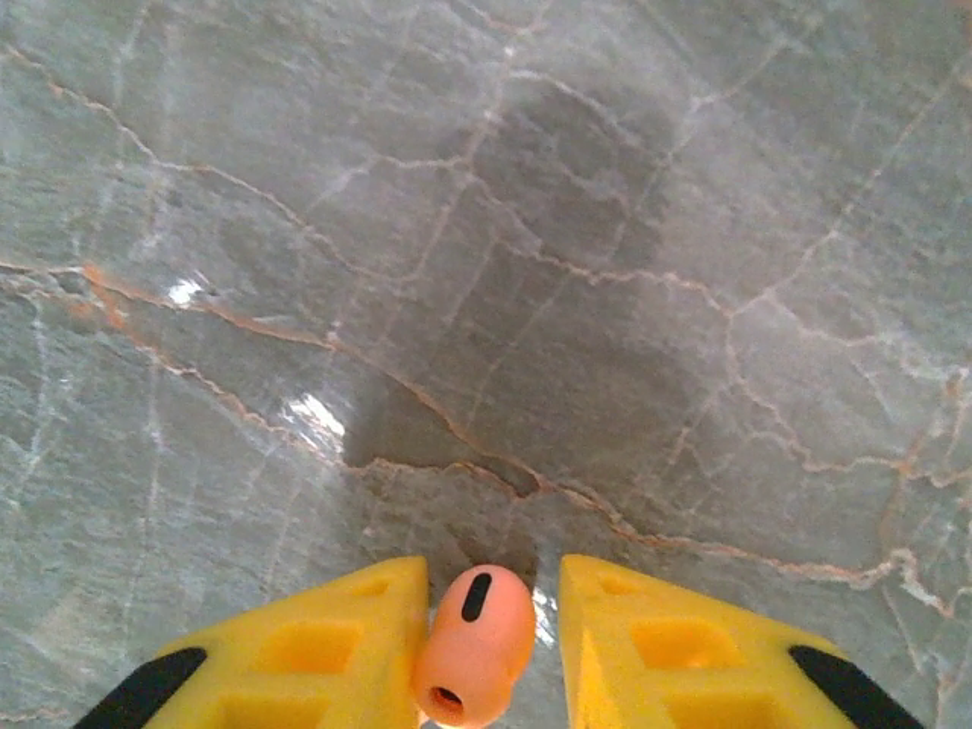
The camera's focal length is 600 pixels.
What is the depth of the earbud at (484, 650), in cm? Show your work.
Physical size ≈ 1.3 cm
Edge pixels: (432, 630), (524, 667)
Size in pixels = √((524 - 432)² + (667 - 630)²) = 99 px
Distance = focal length · physical size / size in pixels = 600 · 1.3 / 99 = 7.9 cm
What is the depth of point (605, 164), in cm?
7.6
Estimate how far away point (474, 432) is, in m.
0.087
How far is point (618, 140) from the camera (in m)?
0.075
